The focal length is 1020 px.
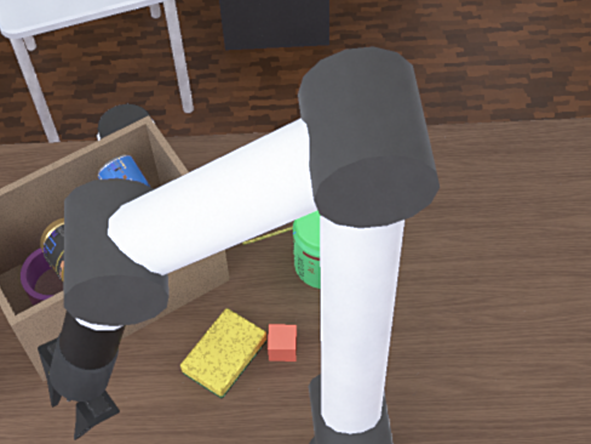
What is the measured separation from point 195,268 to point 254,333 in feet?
0.40

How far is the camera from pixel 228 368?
1375 millimetres

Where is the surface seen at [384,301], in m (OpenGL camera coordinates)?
(0.076, -0.068, -0.876)

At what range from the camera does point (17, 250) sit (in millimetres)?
1471

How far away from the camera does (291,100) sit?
9.400ft

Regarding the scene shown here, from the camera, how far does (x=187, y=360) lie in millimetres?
1382

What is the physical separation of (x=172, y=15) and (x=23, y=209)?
48.33 inches

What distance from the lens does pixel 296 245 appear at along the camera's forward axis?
141.0 centimetres

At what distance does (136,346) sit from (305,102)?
0.78 m

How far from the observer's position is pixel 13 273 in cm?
149.1

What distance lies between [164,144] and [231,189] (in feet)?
2.20

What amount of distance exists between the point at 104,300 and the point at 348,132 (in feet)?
0.90

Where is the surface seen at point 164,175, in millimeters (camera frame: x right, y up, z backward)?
(-192, 68, -1487)

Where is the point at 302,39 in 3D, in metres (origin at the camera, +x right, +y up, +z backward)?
(0.019, 0.522, -2.942)

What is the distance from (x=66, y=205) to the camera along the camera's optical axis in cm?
86.3

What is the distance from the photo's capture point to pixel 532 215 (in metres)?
1.53

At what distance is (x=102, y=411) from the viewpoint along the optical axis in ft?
3.27
